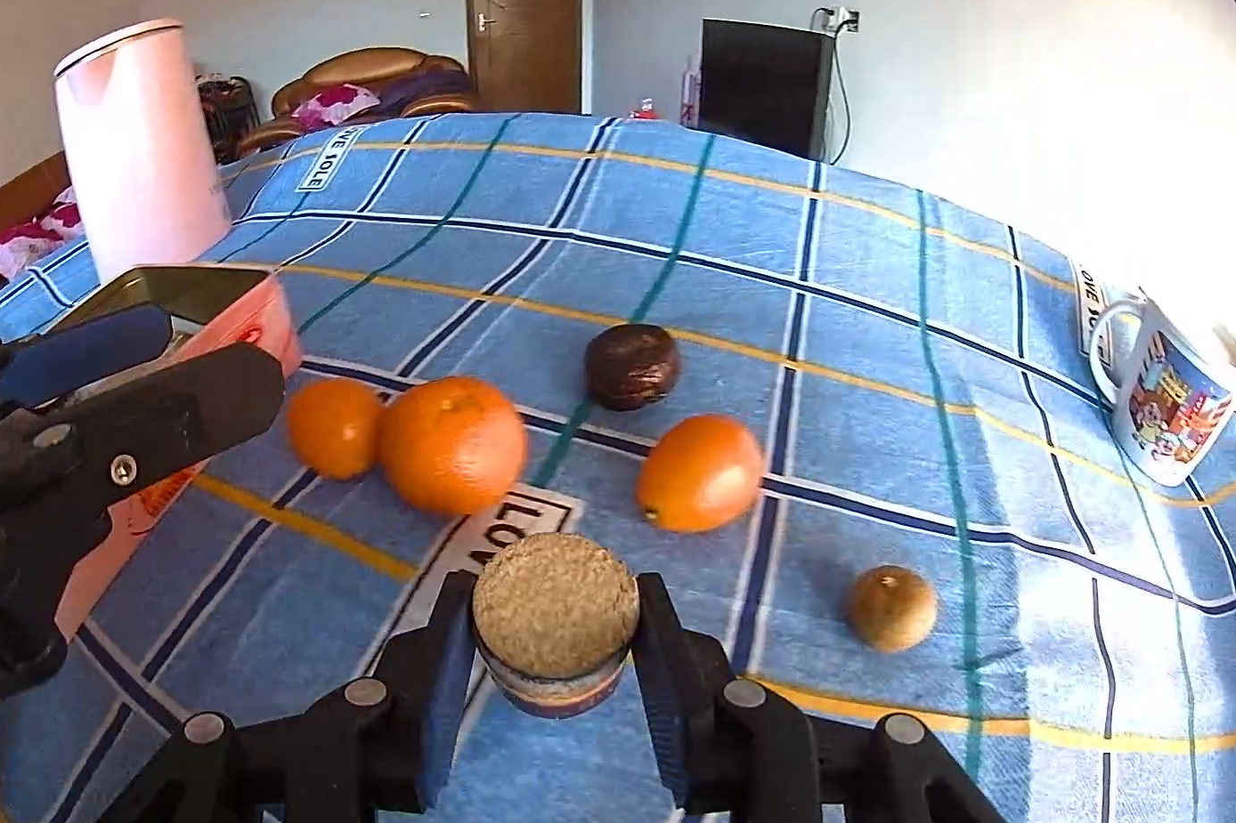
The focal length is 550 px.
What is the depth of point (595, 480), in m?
0.18
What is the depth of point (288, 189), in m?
0.40
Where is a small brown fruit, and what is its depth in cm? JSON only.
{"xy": [890, 603], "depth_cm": 12.4}
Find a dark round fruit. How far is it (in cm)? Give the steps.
Pixel: (633, 362)
Edge pixels: (586, 373), (679, 360)
Size in pixels = √((679 − 586)² + (373 − 360)²) = 94 px
Real size ≈ 3.6 cm
Depth = focal length × real size / size in pixels = 550 × 3.6 / 94 = 21.1 cm
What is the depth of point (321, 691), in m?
0.13
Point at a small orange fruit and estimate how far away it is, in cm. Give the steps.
Pixel: (703, 471)
Edge pixels: (641, 507), (757, 442)
Size in pixels = √((757 − 641)² + (507 − 442)²) = 133 px
Real size ≈ 4.0 cm
Depth = focal length × real size / size in pixels = 550 × 4.0 / 133 = 16.5 cm
